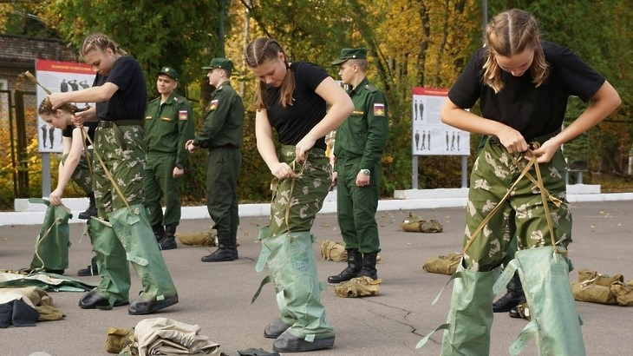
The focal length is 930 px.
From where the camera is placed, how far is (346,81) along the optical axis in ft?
27.1

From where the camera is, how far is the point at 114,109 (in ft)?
22.0

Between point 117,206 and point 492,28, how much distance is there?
3.49 metres

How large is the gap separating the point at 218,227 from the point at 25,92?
8961 millimetres

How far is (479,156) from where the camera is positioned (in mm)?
4434

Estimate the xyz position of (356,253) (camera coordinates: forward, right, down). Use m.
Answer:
(8.22, 0.36, 0.67)

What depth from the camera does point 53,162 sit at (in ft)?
59.0

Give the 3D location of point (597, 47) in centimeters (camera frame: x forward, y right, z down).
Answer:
(2595, 787, -366)

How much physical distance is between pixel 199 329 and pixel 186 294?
245 cm

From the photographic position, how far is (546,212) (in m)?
4.05

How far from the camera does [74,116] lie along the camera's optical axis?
21.9 ft

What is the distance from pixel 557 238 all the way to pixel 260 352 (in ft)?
5.75

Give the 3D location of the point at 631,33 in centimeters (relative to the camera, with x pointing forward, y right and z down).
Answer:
(3020, 1029, -471)

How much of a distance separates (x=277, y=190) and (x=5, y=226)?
9776 mm

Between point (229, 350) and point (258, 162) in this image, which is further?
point (258, 162)

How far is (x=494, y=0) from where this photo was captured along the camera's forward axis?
25.5 m

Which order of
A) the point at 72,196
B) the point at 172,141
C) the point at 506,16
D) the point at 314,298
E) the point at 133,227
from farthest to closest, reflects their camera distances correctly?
1. the point at 72,196
2. the point at 172,141
3. the point at 133,227
4. the point at 314,298
5. the point at 506,16

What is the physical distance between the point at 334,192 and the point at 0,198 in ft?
22.1

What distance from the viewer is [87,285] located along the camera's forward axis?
781 centimetres

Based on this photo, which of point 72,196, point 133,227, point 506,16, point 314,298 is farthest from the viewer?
point 72,196

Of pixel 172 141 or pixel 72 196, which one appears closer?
pixel 172 141

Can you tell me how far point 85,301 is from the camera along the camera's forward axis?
6.79 m

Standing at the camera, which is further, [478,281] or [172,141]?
[172,141]
